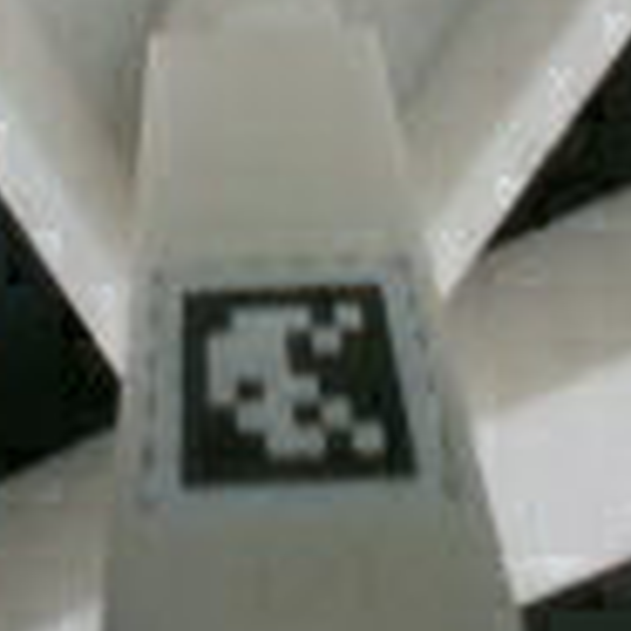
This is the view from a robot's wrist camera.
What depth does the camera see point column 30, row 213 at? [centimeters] 14.8 cm
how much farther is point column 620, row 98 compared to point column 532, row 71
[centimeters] 3.2 cm
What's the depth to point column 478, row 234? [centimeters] 16.1 cm
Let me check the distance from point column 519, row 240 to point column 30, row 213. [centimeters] 8.6 cm
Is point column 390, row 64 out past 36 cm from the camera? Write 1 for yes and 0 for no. 0
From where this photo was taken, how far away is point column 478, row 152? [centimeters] 15.8 cm
